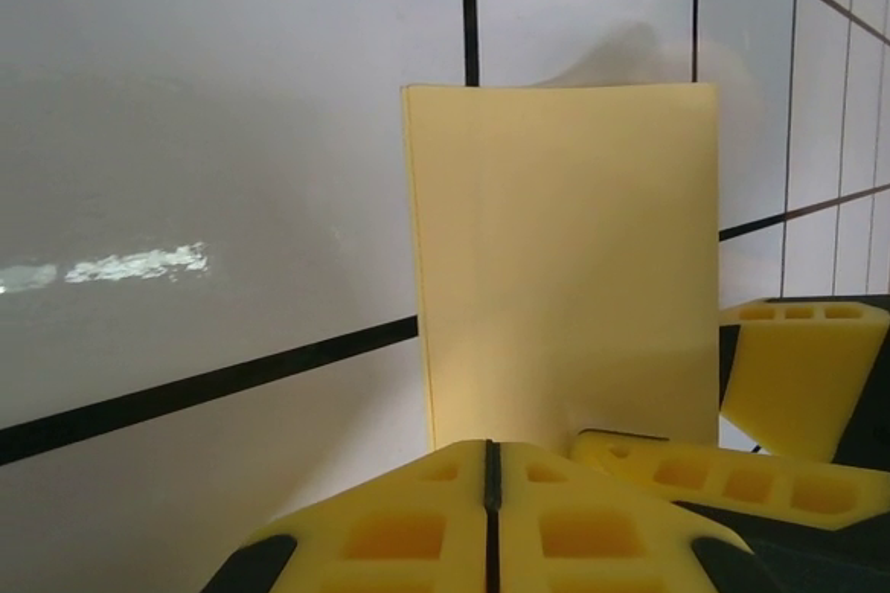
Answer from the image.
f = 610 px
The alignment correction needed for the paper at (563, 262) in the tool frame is 1.5 centimeters right and 1.2 centimeters up.
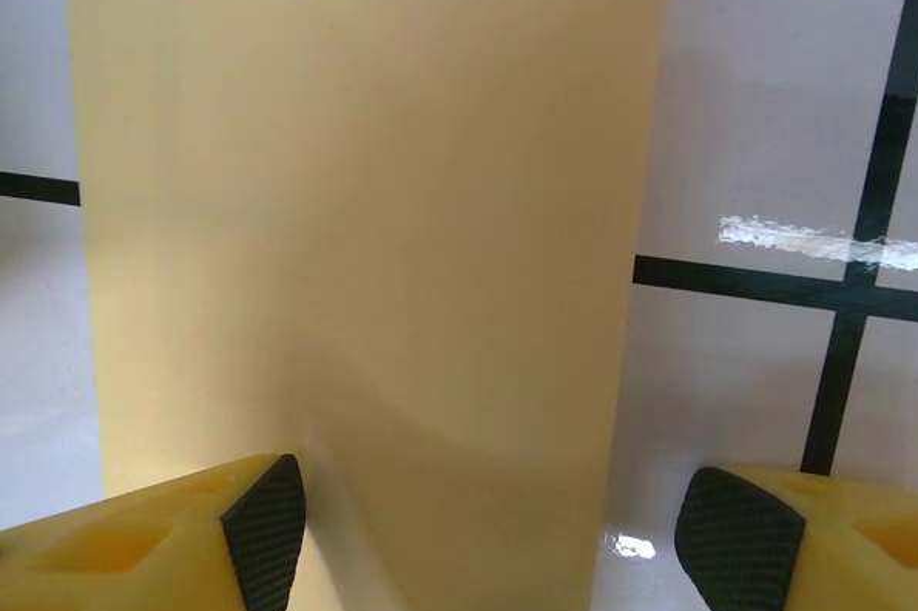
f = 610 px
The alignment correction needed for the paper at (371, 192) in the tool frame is 1.8 centimeters left and 4.5 centimeters up.
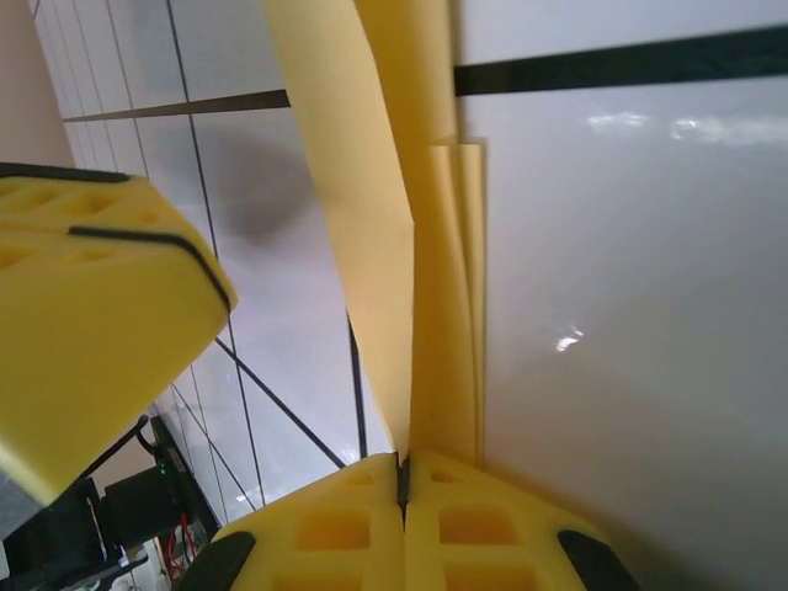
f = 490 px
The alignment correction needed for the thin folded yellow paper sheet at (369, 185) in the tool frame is 0.6 centimeters left and 5.2 centimeters up.
